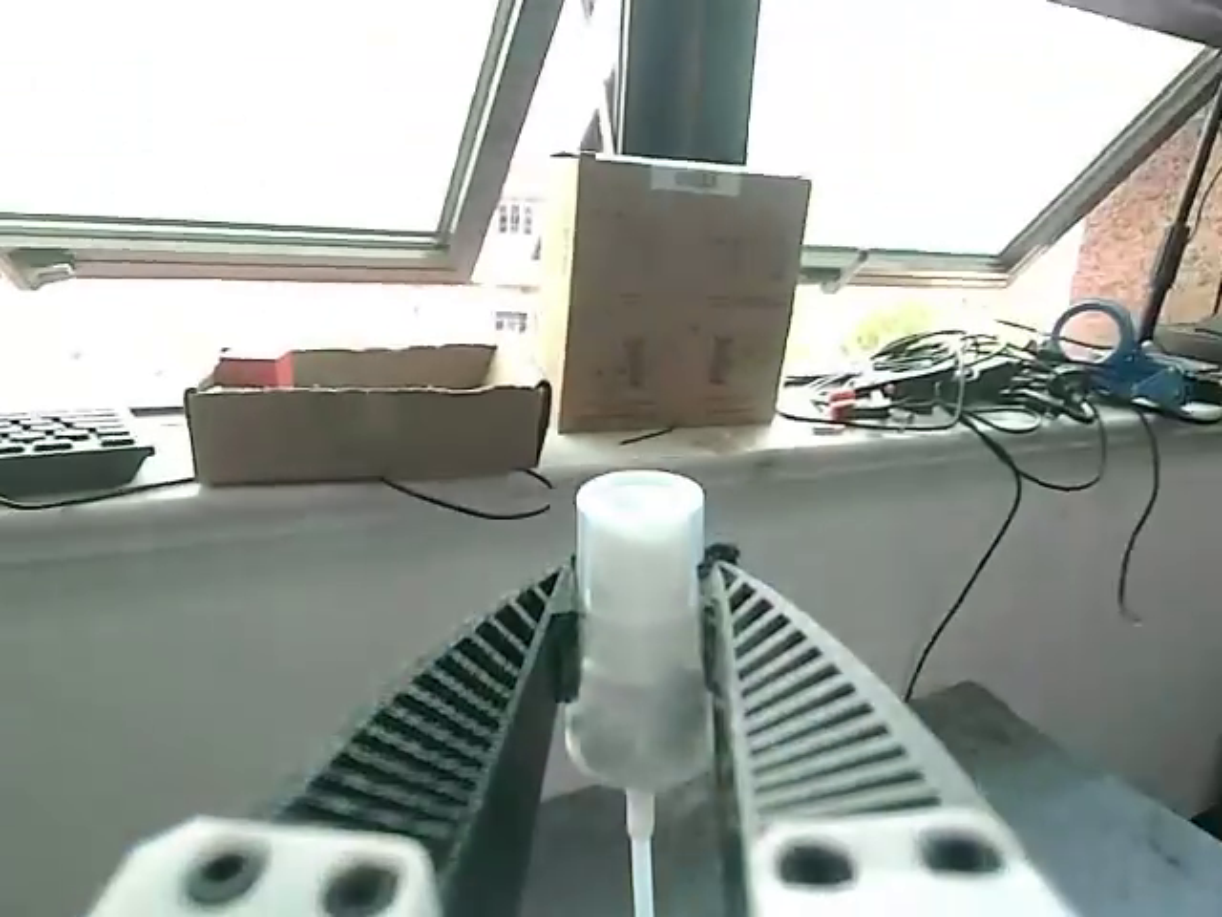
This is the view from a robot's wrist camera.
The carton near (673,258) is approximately 17.5 cm in width.
